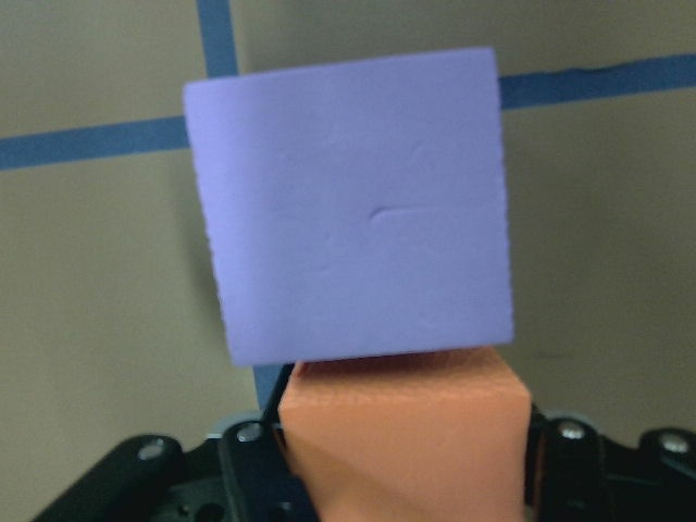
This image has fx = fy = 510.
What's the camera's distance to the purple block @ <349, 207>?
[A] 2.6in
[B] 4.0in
B
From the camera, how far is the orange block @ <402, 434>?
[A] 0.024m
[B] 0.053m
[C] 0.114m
C
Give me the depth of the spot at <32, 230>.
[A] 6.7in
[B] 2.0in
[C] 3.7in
A
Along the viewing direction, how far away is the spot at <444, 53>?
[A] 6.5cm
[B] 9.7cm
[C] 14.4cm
B
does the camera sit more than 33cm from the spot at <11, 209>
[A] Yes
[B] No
B
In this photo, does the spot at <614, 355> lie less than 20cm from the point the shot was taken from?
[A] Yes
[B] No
A
